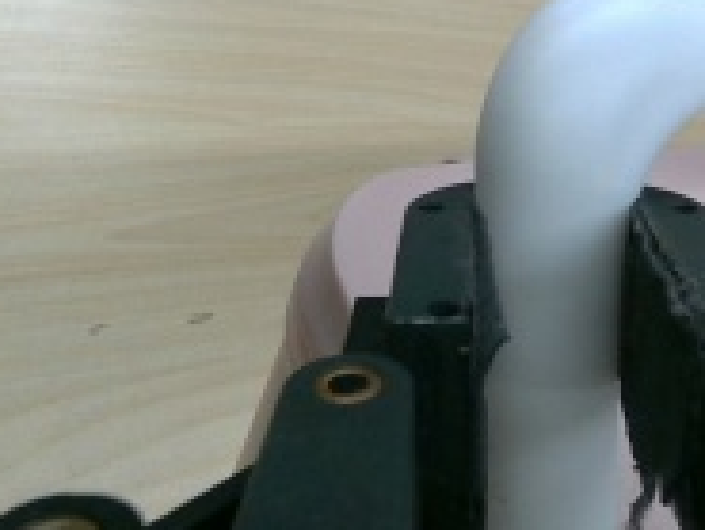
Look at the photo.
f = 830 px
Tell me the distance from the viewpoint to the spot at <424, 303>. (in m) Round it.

It's 0.08 m away.

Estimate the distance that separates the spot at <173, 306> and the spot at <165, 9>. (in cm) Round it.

Estimated: 15 cm.

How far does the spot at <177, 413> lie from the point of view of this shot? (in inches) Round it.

11 in or so.

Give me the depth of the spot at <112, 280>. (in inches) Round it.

The spot at <112, 280> sits about 12 in away.

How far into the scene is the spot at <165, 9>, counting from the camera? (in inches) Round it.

About 15 in from the camera.

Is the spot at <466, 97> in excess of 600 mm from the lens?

no

